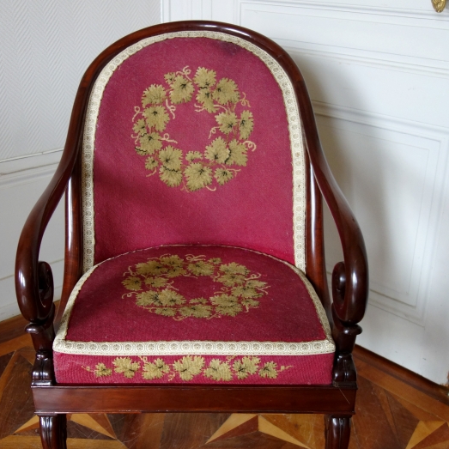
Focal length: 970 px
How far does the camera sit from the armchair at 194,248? 1.95 m
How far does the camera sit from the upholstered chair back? 1.95 m
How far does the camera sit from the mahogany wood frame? 1.66 m
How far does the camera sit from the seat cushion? 1.66 m
